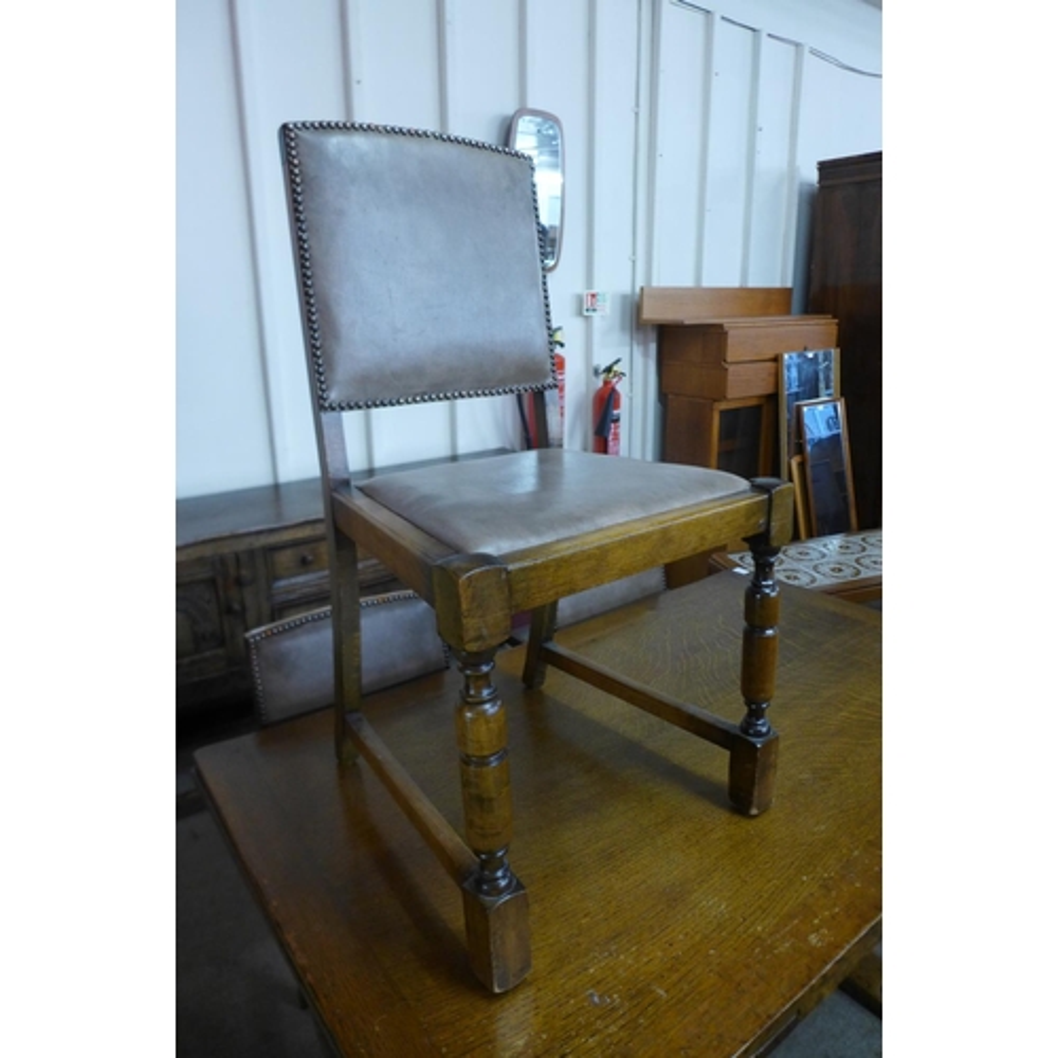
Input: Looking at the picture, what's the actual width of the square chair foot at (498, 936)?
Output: 2.1 inches
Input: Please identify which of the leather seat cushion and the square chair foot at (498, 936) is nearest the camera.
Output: The square chair foot
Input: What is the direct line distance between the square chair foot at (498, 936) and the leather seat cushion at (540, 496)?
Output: 16.4 inches
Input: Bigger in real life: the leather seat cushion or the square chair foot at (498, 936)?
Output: The leather seat cushion
